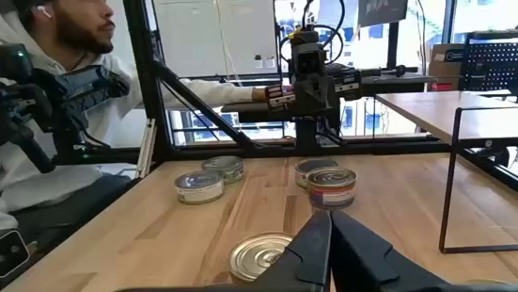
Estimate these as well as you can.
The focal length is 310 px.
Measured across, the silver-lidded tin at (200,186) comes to 8 cm.
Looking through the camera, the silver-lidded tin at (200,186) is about 53 cm away.
